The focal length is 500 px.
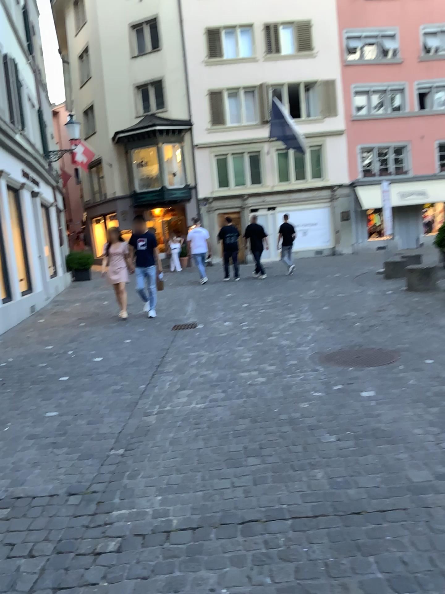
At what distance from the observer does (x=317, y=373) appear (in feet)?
13.9

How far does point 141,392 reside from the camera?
421cm

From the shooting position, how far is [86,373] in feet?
16.0

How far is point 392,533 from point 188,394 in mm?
2284

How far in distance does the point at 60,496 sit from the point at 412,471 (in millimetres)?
1793

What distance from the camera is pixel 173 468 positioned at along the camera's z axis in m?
2.74

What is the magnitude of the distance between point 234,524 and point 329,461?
703 mm

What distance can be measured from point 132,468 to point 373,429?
1.43m

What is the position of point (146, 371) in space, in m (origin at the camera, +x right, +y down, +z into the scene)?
(-0.74, 0.79, 4.84)

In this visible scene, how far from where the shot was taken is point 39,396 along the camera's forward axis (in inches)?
168

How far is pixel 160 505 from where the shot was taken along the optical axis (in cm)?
238

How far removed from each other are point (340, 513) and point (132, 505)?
0.99 meters

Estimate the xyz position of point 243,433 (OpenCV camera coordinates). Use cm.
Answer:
(14, 90, 311)

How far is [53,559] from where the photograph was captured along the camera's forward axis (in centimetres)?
208

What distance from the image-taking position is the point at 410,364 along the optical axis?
13.8ft

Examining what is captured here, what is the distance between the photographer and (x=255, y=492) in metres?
2.39

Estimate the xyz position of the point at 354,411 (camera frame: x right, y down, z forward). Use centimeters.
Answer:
(88, 80, 329)
